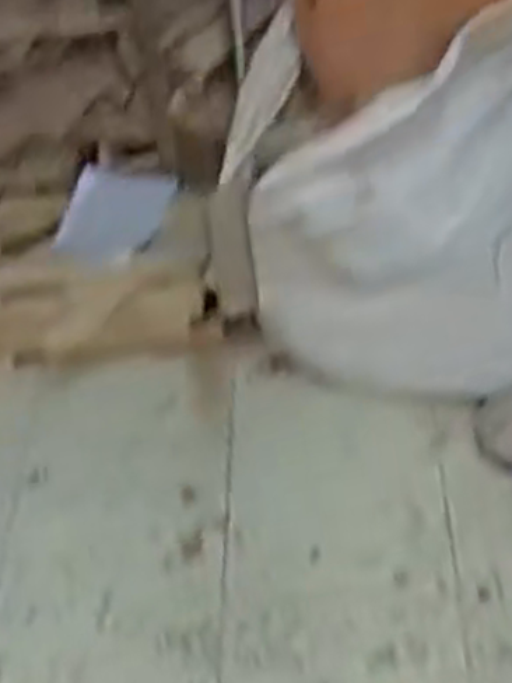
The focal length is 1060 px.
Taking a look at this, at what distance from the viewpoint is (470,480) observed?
1.815 metres

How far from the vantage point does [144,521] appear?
1.859 metres

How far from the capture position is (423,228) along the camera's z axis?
176.4 centimetres

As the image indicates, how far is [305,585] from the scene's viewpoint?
1.698 meters

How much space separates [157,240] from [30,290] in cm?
27.4

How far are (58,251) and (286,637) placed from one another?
958 millimetres

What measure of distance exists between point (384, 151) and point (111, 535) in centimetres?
79.6

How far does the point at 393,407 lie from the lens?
1897 millimetres

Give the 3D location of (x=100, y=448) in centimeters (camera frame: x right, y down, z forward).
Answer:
(-29.6, 20.6, 201.6)

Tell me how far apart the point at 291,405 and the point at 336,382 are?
101 mm

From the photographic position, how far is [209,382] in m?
2.058

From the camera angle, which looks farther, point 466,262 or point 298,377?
point 298,377

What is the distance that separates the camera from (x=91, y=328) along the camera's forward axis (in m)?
2.109

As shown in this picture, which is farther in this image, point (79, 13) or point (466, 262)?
point (79, 13)

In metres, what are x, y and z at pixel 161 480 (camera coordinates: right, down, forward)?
(-0.173, 0.256, 1.929)

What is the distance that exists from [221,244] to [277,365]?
419mm

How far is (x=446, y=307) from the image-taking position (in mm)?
1806

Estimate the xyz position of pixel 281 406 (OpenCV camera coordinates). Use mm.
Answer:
(49, 124, 1989)

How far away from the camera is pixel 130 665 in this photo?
1630mm

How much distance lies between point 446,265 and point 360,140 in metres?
0.251
